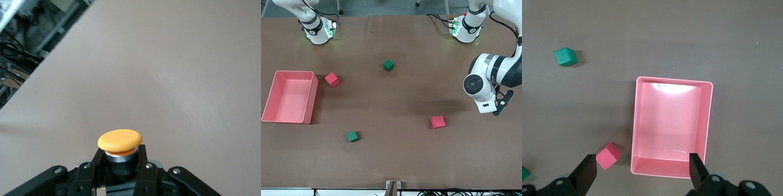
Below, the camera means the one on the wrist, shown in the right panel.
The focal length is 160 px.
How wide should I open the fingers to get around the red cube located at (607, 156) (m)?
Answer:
About 0.08 metres, judging by the image.
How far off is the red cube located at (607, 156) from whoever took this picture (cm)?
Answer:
Somewhere near 56 centimetres.
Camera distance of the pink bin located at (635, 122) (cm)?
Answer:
The camera is 51 centimetres from the pink bin located at (635, 122).
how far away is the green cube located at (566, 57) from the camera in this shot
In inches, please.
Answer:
Roughly 21 inches from the viewpoint.
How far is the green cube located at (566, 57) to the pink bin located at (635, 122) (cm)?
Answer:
About 33 centimetres, straight-line.
